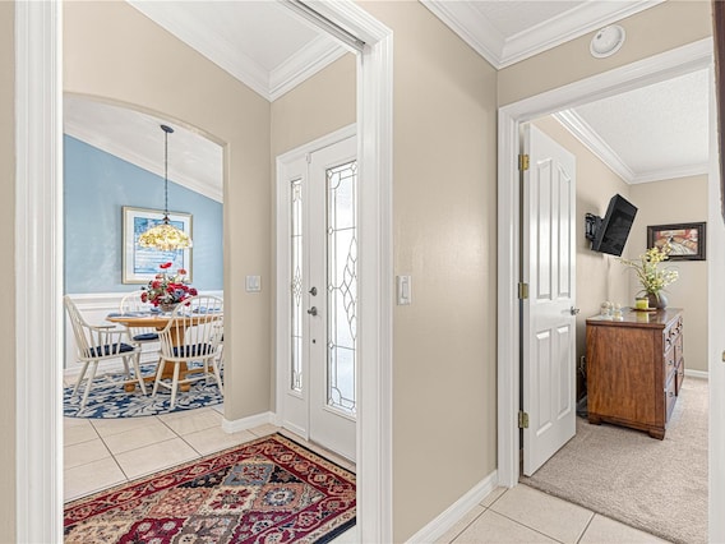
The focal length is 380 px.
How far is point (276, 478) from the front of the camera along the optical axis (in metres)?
2.34

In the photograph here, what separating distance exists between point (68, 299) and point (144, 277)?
211 cm

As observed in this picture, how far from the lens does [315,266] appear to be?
2834mm

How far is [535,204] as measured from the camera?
2336mm

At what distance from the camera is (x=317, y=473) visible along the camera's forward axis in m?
2.39

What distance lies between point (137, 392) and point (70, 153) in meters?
3.20

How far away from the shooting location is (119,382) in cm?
431

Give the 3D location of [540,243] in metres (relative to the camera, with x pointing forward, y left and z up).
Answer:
(2.40, -1.15, 0.19)

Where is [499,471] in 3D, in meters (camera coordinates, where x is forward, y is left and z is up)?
(2.21, -0.81, -1.18)

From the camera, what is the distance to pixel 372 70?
1567mm

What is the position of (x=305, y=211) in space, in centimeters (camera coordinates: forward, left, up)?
(293, 43, 47)

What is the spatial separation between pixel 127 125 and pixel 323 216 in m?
3.46

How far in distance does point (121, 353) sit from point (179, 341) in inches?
23.5

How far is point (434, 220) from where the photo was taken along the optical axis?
71.5 inches

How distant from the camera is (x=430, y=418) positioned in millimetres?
1791

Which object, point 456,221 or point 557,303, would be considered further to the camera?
point 557,303

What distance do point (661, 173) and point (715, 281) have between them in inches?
167

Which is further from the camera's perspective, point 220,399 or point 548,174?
point 220,399

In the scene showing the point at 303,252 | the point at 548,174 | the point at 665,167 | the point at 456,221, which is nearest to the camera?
the point at 456,221

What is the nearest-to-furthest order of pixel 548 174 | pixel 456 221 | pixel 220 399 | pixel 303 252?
pixel 456 221, pixel 548 174, pixel 303 252, pixel 220 399

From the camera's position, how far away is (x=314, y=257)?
2.84 m

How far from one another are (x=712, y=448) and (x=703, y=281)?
4.02m
